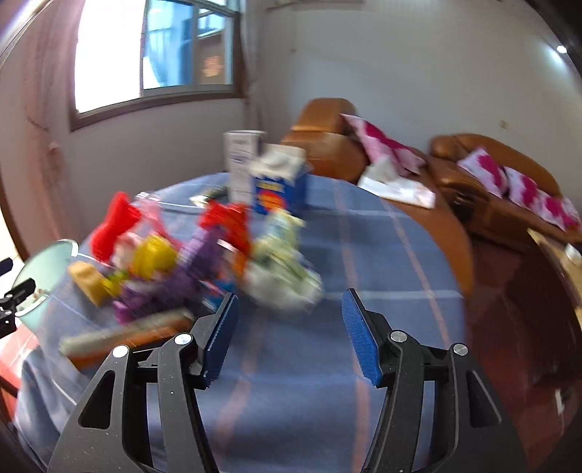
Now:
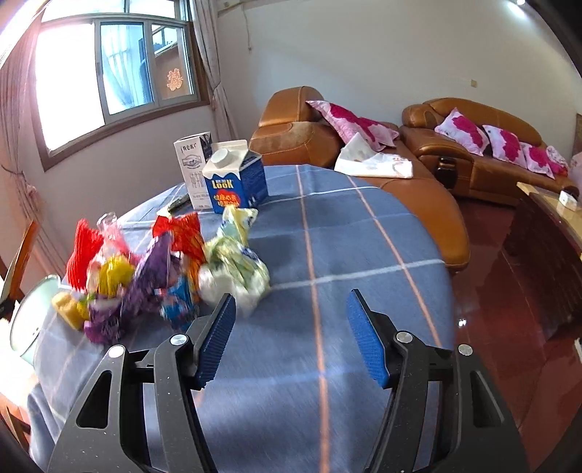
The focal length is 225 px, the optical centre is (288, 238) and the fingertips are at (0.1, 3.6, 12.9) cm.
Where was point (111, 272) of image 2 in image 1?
[150, 253]
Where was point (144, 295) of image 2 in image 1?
[192, 284]
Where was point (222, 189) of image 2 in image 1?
[267, 190]
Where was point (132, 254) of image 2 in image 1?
[171, 237]
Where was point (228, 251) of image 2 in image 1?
[284, 254]
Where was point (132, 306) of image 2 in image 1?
[177, 293]
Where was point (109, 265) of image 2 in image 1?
[147, 245]
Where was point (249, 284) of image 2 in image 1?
[298, 288]
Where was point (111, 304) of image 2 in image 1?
[148, 287]
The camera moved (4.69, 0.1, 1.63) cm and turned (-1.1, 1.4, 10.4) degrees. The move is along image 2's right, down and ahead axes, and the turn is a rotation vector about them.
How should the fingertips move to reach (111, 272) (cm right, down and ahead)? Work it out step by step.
In image 1: (150, 253)
Lens distortion: too large to triangulate
Depth ~ 17.6 cm
Right of the camera ~ -18.1 cm
Down from the camera ~ 3.4 cm
Offset = (right, down, depth) - fingertips = (-18.1, 3.4, 17.6) - (0.1, 3.6, 12.9) = (-18.2, -0.2, 4.7) cm
Between the fingers? no
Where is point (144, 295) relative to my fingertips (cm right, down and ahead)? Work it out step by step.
In image 1: (192, 284)
Lens distortion: too large to triangulate
Depth ~ 17.8 cm
Right of the camera ~ -13.7 cm
Down from the camera ~ 5.4 cm
Offset = (right, down, depth) - fingertips = (-13.7, 5.4, 17.8) - (0.1, 3.6, 12.9) = (-13.8, 1.8, 4.9) cm
Between the fingers? no
